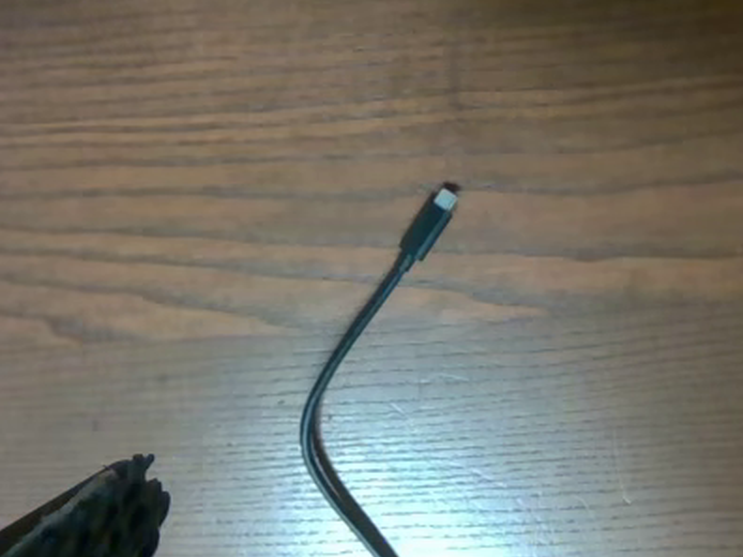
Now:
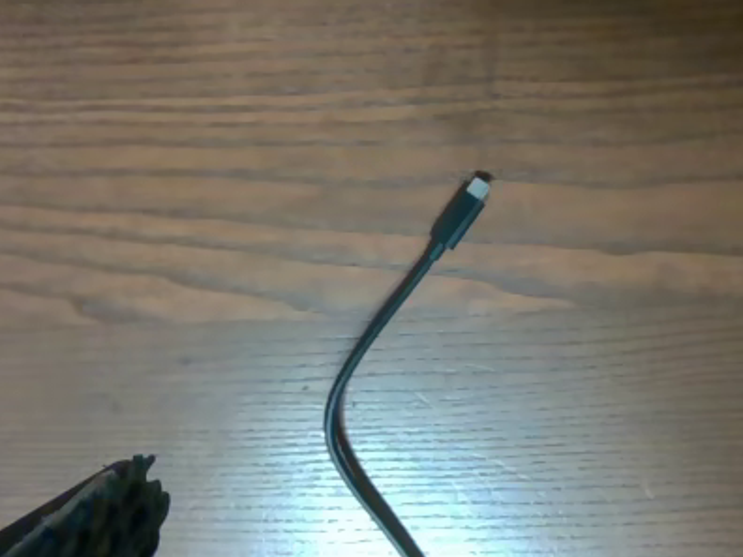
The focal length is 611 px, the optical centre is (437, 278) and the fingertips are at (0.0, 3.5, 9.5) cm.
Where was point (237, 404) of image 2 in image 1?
[214, 419]
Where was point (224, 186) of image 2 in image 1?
[194, 204]
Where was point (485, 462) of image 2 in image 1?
[462, 471]
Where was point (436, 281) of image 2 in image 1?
[407, 293]
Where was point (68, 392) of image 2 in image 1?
[47, 412]
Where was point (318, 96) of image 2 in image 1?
[284, 112]
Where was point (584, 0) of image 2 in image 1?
[546, 10]
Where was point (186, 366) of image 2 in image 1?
[163, 383]
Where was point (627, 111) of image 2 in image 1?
[593, 118]
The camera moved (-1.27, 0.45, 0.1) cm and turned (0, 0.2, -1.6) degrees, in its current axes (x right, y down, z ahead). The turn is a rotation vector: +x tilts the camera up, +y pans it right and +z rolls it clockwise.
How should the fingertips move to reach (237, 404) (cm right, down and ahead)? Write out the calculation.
Same point in image 1: (214, 419)
Lens distortion: small
With the camera's turn undone = (214, 419) rotated by (0, -0.2, 1.6) degrees = (208, 413)
Parallax in x = 208 - 237 = -29 px
Pixels from centre = 208 - 437 = -229 px
Depth = (focal length * move right - pixels from centre * move ahead) / parallax = (611 * (-1.27) - (-229) * 0.1) / (-29) = (-775.97 - (-22.9)) / (-29) = -753.07 / (-29) = 26.0 cm
Right of the camera = (x - centre x) * depth / focal length = (237 - 437) * 26.0 / 611 = -8.5 cm
Down from the camera = (y - centre y) * depth / focal length = (404 - 278) * 26.0 / 611 = 5.4 cm
Offset = (right, down, depth) - fingertips = (-8.5, 5.4, 26.0) - (0.0, 3.5, 9.5) = (-8.5, 1.9, 16.5) cm
Between the fingers? no
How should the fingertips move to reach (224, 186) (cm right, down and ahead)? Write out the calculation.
Same point in image 1: (194, 204)
Lens distortion: small
With the camera's turn undone = (194, 204) rotated by (0, -0.2, 1.6) degrees = (194, 197)
Parallax in x = 194 - 224 = -30 px
Pixels from centre = 194 - 437 = -243 px
Depth = (focal length * move right - pixels from centre * move ahead) / parallax = (611 * (-1.27) - (-243) * 0.1) / (-30) = (-775.97 - (-24.3)) / (-30) = -751.67 / (-30) = 25.1 cm
Right of the camera = (x - centre x) * depth / focal length = (224 - 437) * 25.1 / 611 = -8.8 cm
Down from the camera = (y - centre y) * depth / focal length = (186 - 278) * 25.1 / 611 = -3.8 cm
Offset = (right, down, depth) - fingertips = (-8.8, -3.8, 25.1) - (0.0, 3.5, 9.5) = (-8.8, -7.3, 15.6) cm
Between the fingers? no
